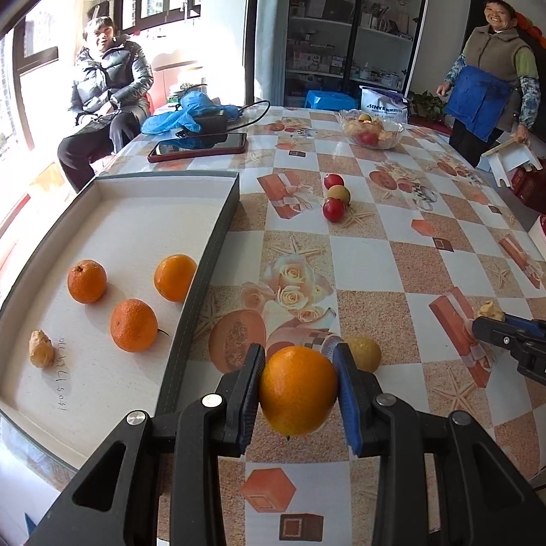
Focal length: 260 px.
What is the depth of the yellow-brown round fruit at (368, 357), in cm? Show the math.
True span ≈ 2.5 cm
Endpoints: (358, 336), (374, 371)
Span in pixels = √((374 - 358)² + (371 - 336)²) = 38 px
Depth = focal length · true span / span in pixels = 260 · 2.5 / 38 = 17.1 cm
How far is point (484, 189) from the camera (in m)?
0.375
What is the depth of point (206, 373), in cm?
15.9
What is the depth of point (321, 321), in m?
0.191
